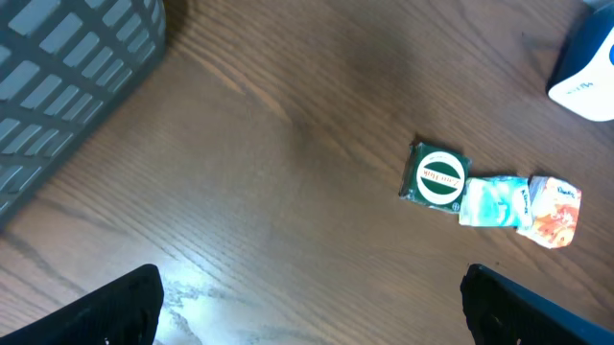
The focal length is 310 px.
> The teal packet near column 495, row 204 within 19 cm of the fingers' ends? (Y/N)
N.
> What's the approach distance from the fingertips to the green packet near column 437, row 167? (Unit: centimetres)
22.9 cm from the fingertips.
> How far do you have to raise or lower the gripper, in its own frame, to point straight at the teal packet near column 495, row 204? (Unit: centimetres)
Move the gripper 10.5 cm down.
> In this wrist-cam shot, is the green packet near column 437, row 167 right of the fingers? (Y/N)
Y.
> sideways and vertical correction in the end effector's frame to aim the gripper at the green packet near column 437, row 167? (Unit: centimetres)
Shift 13.7 cm right and 6.8 cm down.
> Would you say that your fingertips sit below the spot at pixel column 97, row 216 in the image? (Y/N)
Y.
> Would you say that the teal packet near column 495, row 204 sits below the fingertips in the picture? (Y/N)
N.
